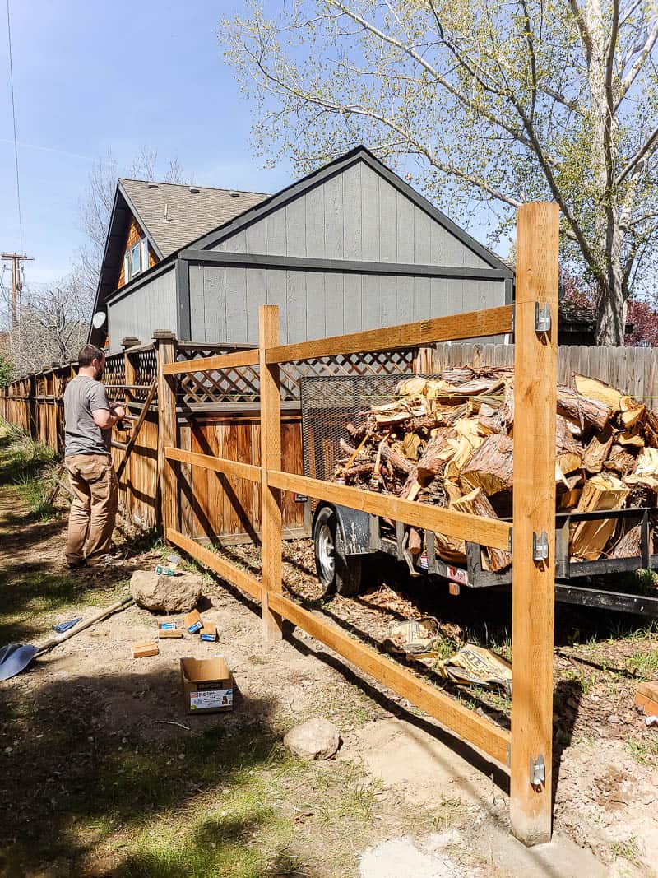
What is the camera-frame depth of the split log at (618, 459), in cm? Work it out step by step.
Edge pixels: (607, 455), (634, 465)
Actual span parallel to the image plane: about 20.2 cm
Span in pixels = sqrt((634 - 607)^2 + (465 - 455)^2) = 29 px
Focal length: about 710 px
Depth = focal length * actual span / span in pixels = 710 * 20.2 / 29 = 494.6 cm
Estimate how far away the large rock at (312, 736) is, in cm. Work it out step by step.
Edge pixels: (283, 739), (341, 739)
Actual span parallel to the image plane: about 28.1 cm
Span in pixels = 341 - 283 = 58 px
Depth = focal length * actual span / span in pixels = 710 * 28.1 / 58 = 344.0 cm
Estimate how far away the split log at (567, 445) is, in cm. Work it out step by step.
Edge pixels: (564, 418), (566, 476)
Actual span parallel to the image plane: about 38.6 cm
Span in pixels = sqrt((566 - 564)^2 + (476 - 418)^2) = 58 px
Depth = focal length * actual span / span in pixels = 710 * 38.6 / 58 = 472.5 cm
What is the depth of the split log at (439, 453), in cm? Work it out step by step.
Edge pixels: (450, 427), (423, 485)
Actual span parallel to the image plane: about 45.2 cm
Span in pixels = sqrt((450 - 423)^2 + (485 - 427)^2) = 64 px
Depth = focal length * actual span / span in pixels = 710 * 45.2 / 64 = 501.4 cm
